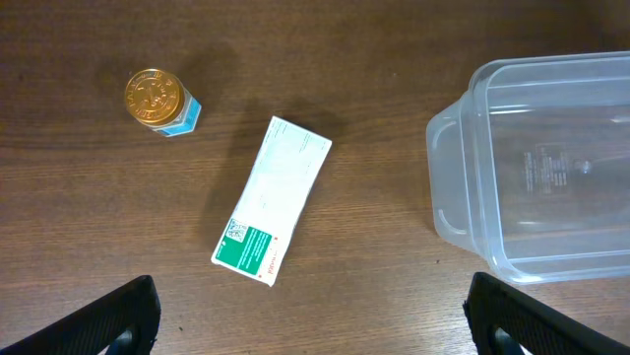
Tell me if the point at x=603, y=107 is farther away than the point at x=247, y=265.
yes
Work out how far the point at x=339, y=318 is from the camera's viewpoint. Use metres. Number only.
0.270
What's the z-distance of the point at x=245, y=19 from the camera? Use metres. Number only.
0.283
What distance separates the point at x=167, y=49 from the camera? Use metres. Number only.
0.276
